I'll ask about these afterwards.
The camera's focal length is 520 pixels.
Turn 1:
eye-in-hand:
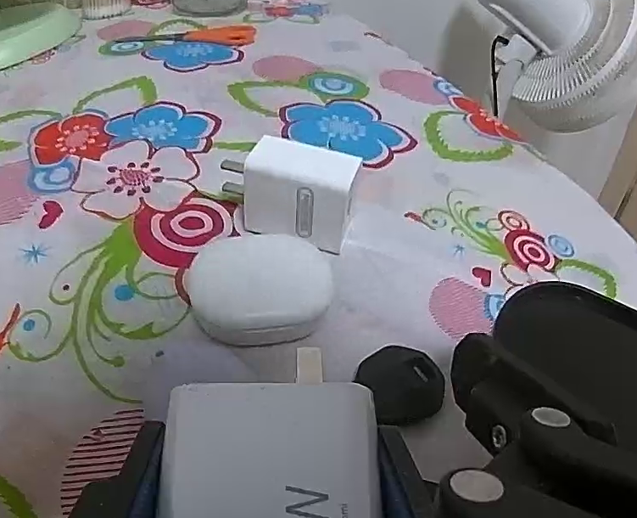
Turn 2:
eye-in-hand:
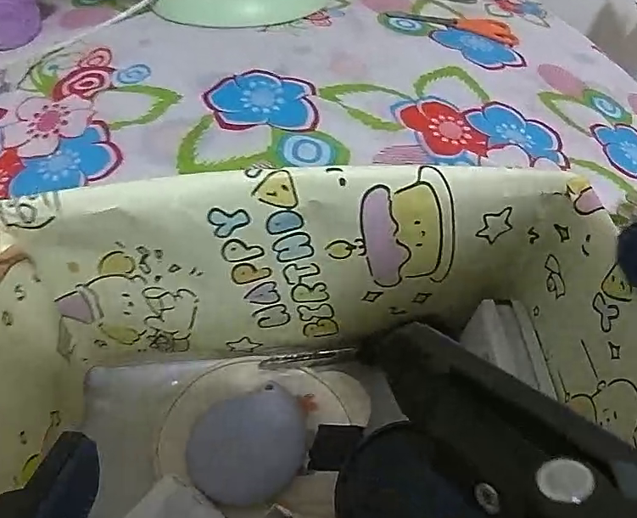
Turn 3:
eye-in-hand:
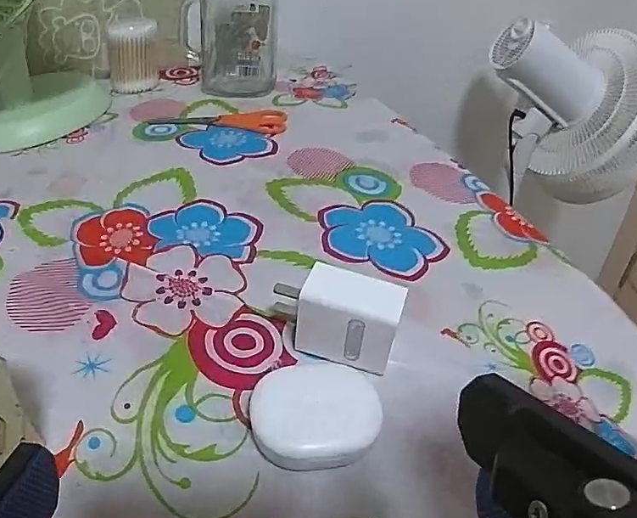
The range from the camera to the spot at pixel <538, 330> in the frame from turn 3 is 28 cm.
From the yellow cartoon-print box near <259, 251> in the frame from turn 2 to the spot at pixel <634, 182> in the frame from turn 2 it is 31 cm.
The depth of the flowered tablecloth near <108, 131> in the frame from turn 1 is 29 cm.
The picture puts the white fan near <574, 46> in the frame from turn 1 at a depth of 62 cm.
